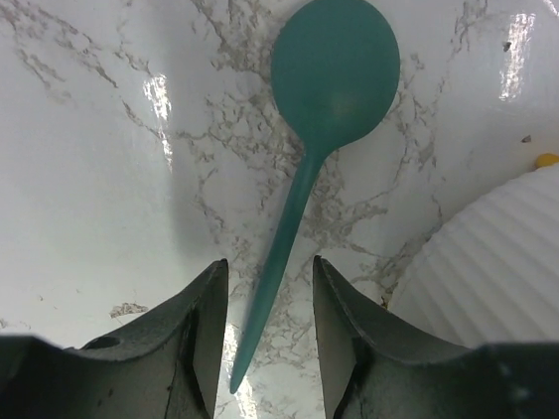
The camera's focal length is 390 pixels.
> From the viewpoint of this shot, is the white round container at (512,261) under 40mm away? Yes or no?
no
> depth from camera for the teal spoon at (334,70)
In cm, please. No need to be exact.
12cm
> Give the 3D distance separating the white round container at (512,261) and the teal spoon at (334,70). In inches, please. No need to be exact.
3in
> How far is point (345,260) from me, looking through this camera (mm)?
165mm
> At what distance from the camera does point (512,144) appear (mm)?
149mm
